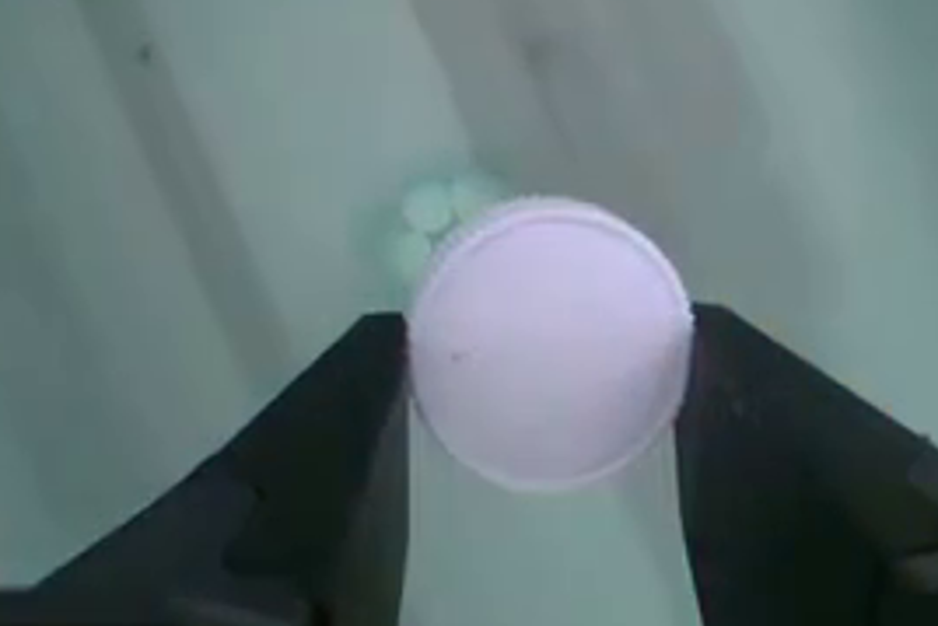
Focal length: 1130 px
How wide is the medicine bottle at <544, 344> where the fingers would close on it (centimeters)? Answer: 2.5
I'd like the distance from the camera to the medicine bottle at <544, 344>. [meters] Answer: 0.098
